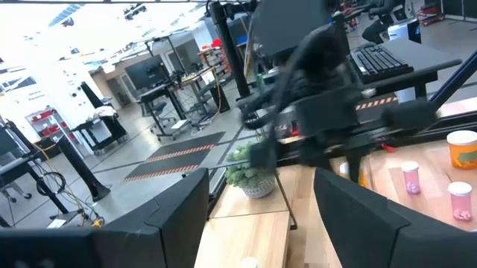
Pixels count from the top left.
Operator: how far to the small bottle at pixel (x=459, y=188) from the fingertips
Robot: The Euclidean distance from the gripper fingertips to the small bottle at pixel (x=459, y=188) is 418mm.
